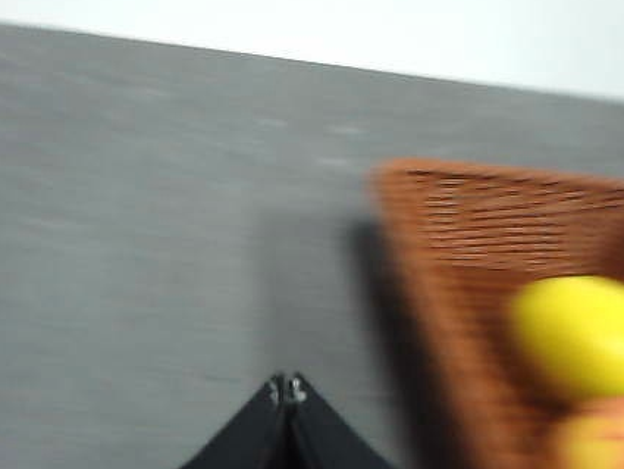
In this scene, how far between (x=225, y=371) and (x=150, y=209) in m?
0.15

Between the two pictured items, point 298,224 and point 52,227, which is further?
point 298,224

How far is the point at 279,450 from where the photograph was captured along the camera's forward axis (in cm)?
11.0

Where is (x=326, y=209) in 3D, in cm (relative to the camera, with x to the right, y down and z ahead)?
(1.0, -1.7, 45.7)

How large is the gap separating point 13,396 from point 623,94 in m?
0.79

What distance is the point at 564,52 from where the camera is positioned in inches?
31.27

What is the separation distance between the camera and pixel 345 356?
1.072 feet

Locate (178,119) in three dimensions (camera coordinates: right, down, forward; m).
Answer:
(-0.109, -0.093, 0.542)

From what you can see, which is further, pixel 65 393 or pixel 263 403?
pixel 65 393

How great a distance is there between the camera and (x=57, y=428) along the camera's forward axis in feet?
0.83

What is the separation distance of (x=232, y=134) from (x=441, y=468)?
33.8 cm

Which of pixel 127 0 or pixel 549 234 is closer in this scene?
pixel 549 234

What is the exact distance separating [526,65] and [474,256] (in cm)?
46.7

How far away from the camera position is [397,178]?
15.00 inches

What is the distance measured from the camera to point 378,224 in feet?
1.48

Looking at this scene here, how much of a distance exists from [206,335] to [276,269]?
0.247 feet

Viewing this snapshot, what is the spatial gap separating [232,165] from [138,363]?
0.23 metres

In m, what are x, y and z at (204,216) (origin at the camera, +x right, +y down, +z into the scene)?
(-0.067, -0.011, 0.417)

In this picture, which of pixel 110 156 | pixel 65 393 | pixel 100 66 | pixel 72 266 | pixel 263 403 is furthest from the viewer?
pixel 100 66

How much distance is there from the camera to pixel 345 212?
0.46 m

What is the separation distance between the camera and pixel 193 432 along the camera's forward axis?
26.6 cm

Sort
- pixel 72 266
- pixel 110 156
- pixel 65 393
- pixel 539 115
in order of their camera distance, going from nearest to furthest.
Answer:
1. pixel 65 393
2. pixel 72 266
3. pixel 110 156
4. pixel 539 115

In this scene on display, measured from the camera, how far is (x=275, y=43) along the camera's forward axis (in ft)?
2.44
